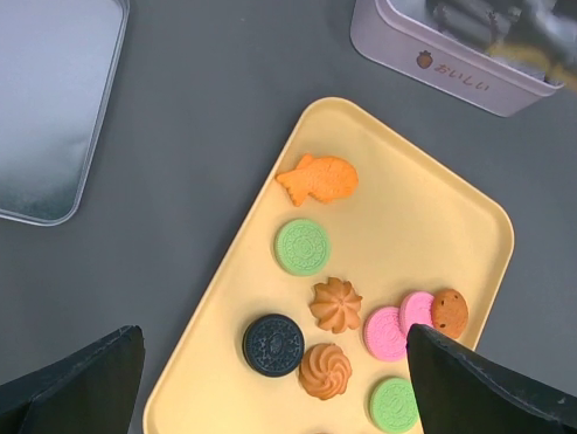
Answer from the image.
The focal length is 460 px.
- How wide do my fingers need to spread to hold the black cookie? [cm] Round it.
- 5 cm
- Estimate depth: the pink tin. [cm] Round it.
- 37 cm
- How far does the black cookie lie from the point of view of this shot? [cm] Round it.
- 33 cm
